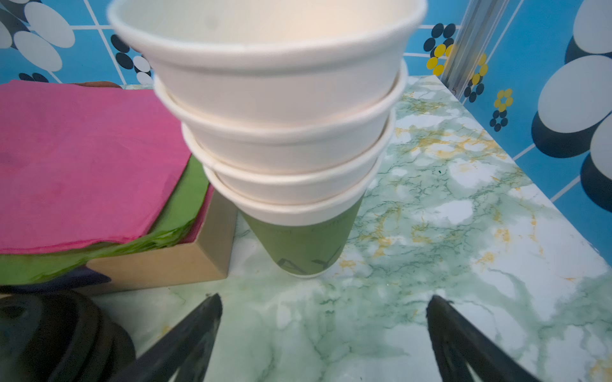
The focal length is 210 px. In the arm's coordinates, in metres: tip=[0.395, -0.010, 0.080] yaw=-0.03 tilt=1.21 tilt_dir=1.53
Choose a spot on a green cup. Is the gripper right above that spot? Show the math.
Green cup: at (304, 248)
Spot straight below the gripper: (318, 336)
Gap right in the picture ~ -0.009 m
Gap up in the picture ~ 0.028 m
Picture right, in the arm's axes = (cos(yaw), sin(yaw)) = (cos(-0.03), sin(-0.03)) = (1.000, -0.030)
Picture up, in the arm's axes = (-sin(yaw), cos(yaw)) = (0.030, 1.000)
Move = gap right * picture right + gap up * picture up = -0.009 * (1.000, -0.030) + 0.028 * (0.030, 1.000) = (-0.008, 0.028) m
Target = tip + move = (0.395, -0.010) + (-0.008, 0.028) = (0.387, 0.018) m
Length of the move = sqrt((-0.008)**2 + 0.028**2) = 0.029 m
Lined up (within 0.02 m)? 0.029 >= 0.02, so no
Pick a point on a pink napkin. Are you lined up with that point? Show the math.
Pink napkin: at (94, 152)
Spot straight below the gripper: (318, 336)
Gap right in the picture ~ -0.186 m
Gap up in the picture ~ 0.112 m
Picture right, in the arm's axes = (cos(yaw), sin(yaw)) = (cos(-0.03), sin(-0.03)) = (1.000, -0.030)
Picture up, in the arm's axes = (-sin(yaw), cos(yaw)) = (0.030, 1.000)
Move = gap right * picture right + gap up * picture up = -0.186 * (1.000, -0.030) + 0.112 * (0.030, 1.000) = (-0.183, 0.118) m
Target = tip + move = (0.395, -0.010) + (-0.183, 0.118) = (0.212, 0.108) m
Length of the move = sqrt((-0.183)**2 + 0.118**2) = 0.218 m
Lined up (within 0.02 m)? 0.218 >= 0.02, so no
